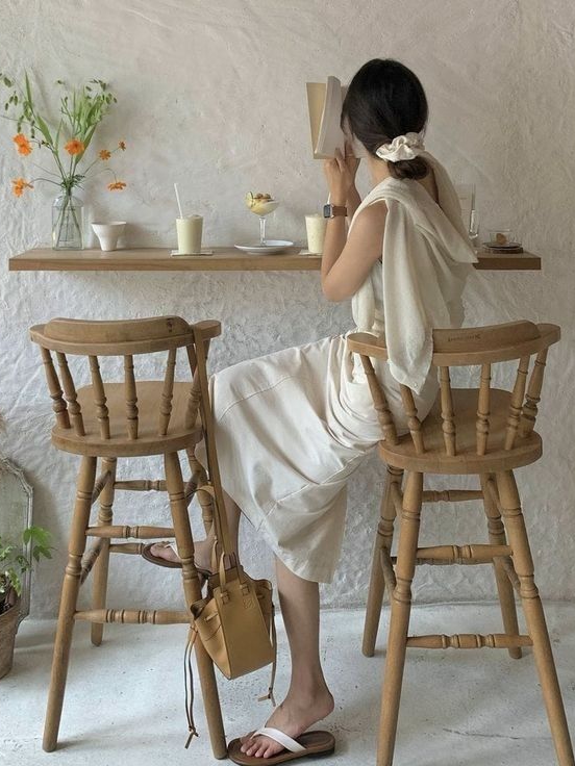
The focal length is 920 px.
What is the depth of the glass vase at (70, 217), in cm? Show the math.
Opposite edges: (68, 193), (67, 248)
Physical size ≈ 15.6 cm
Apparent size = √((68 - 67)² + (248 - 193)²) = 55 px
Depth = focal length · physical size / apparent size = 920 · 15.6 / 55 = 260.9 cm
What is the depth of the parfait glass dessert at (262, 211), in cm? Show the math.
Opposite edges: (248, 192), (265, 244)
Physical size ≈ 14.9 cm
Apparent size = √((265 - 248)² + (244 - 192)²) = 55 px
Depth = focal length · physical size / apparent size = 920 · 14.9 / 55 = 249.2 cm
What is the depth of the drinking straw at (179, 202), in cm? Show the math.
Opposite edges: (175, 182), (181, 218)
Physical size ≈ 10.4 cm
Apparent size = √((181 - 175)² + (218 - 182)²) = 36 px
Depth = focal length · physical size / apparent size = 920 · 10.4 / 36 = 265.8 cm
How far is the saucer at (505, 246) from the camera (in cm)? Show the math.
Opposite edges: (484, 246), (522, 246)
Physical size ≈ 10.3 cm
Apparent size = 522 - 484 = 38 px
Depth = focal length · physical size / apparent size = 920 · 10.3 / 38 = 249.4 cm
